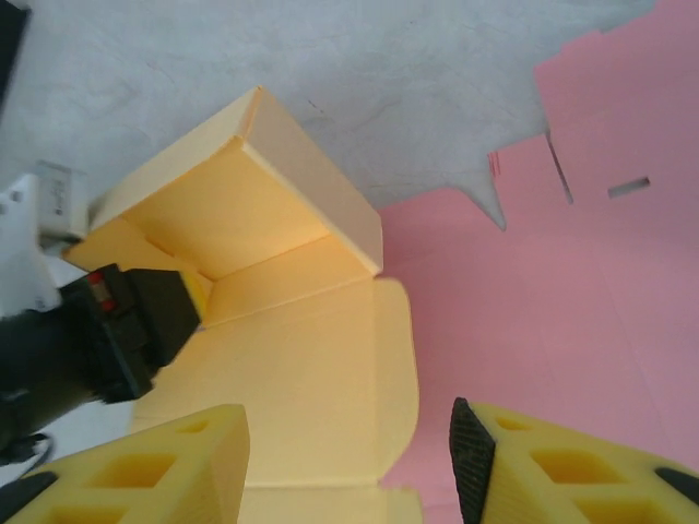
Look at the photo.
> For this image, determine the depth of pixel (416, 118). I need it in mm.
293 millimetres
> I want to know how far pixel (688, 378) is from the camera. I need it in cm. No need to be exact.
21 centimetres
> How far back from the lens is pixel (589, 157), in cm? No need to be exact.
25 centimetres
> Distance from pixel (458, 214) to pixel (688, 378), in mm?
145 millimetres
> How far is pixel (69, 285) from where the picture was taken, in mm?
212 millimetres
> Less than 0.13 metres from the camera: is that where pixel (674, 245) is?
No
